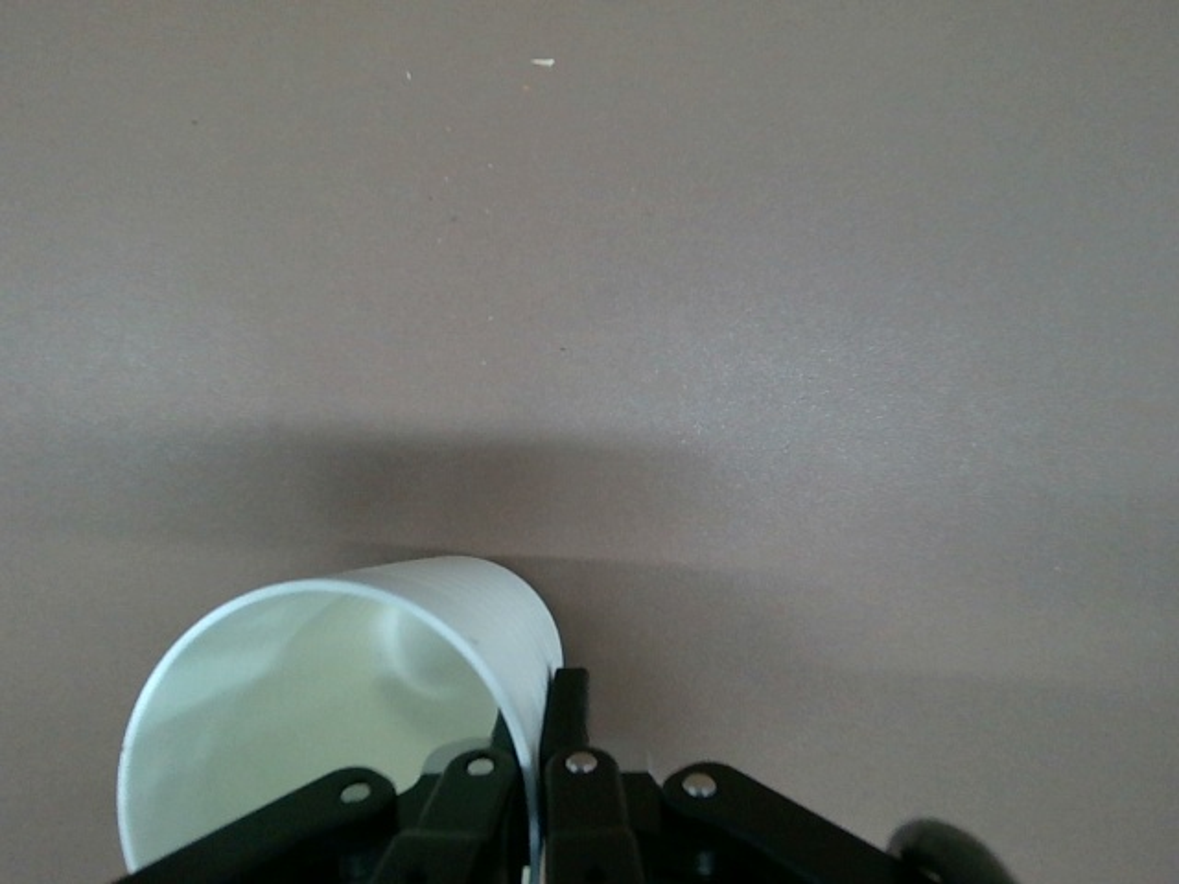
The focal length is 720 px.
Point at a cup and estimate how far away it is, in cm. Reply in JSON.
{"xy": [374, 667], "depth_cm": 18.9}
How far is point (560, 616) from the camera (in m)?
0.202
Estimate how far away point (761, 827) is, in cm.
9.8
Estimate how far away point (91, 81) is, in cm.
20.6
